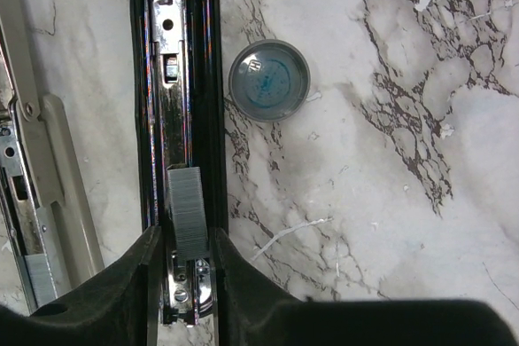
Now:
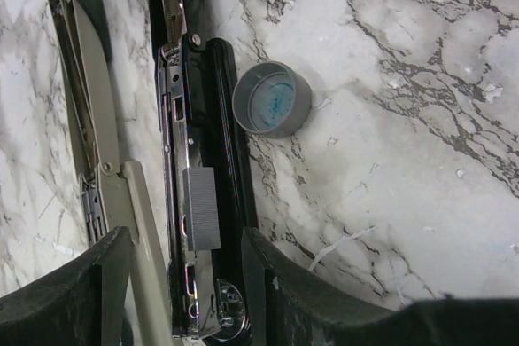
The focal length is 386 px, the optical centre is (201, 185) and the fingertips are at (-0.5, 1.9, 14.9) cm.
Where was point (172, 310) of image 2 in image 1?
[162, 296]
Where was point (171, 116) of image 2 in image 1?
[157, 77]
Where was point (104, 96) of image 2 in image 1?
out of view
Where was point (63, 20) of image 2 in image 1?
out of view
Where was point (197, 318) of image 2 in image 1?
[181, 304]
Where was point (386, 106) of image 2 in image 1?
[368, 118]
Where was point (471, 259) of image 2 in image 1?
[393, 249]
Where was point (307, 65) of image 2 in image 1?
[307, 49]
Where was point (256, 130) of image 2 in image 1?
[236, 104]
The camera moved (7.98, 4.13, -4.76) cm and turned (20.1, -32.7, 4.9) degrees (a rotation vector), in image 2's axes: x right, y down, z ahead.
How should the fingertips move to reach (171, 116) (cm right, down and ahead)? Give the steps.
Match in image 1: (157, 77)
Lens distortion: small
Corrected for the turn = (157, 77) rotated by (-20.1, 32.7, -4.9) degrees = (387, 209)
Disparity in x = 387 - 171 = 216 px
Pixels from centre = 387 - 201 = 186 px
Depth = (focal length * move right - pixels from centre * move ahead) / disparity = (386 * 7.98 - 186 * (-4.76)) / 216 = (3080.28 - (-885.36)) / 216 = 3965.64 / 216 = 18.4 cm
Right of the camera = (x - centre x) * depth / focal length = (171 - 201) * 18.4 / 386 = -1.4 cm
Down from the camera = (y - centre y) * depth / focal length = (116 - 185) * 18.4 / 386 = -3.3 cm
Offset = (right, down, depth) - fingertips = (-1.4, -3.3, 18.4) - (-0.5, 1.9, 14.9) = (-0.9, -5.2, 3.5) cm
Would closing now pinch that exact spot? no
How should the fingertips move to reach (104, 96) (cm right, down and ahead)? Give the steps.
Match in image 1: out of view, so can't triangulate
Depth ~ 23.8 cm
Right of the camera = (x - centre x) * depth / focal length = (104 - 201) * 23.8 / 386 = -6.0 cm
Down from the camera = (y - centre y) * depth / focal length = (96 - 185) * 23.8 / 386 = -5.5 cm
Offset = (right, down, depth) - fingertips = (-6.0, -5.5, 23.8) - (-0.5, 1.9, 14.9) = (-5.5, -7.4, 8.9) cm
Would closing now pinch that exact spot? no
